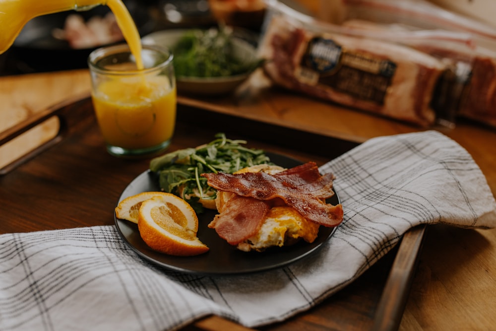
distance from camera to the black plate? [millimeters] Number only.
618
Say the depth of the grilled bacon strip at 285,191. [millimeters] Number only.
633
Work out how far the packaged bacon at 352,69 is from the camera's viewpoint. [millimeters] Number only.
969
Is the camera more than 300 mm away from the orange slice at 170,226? (Y/N)
Y
From the camera's point of view, which is nearer: pixel 462,8 or the scrambled egg?
scrambled egg
I need to know which of pixel 201,45 and pixel 275,242 is farther from the camera.
pixel 201,45
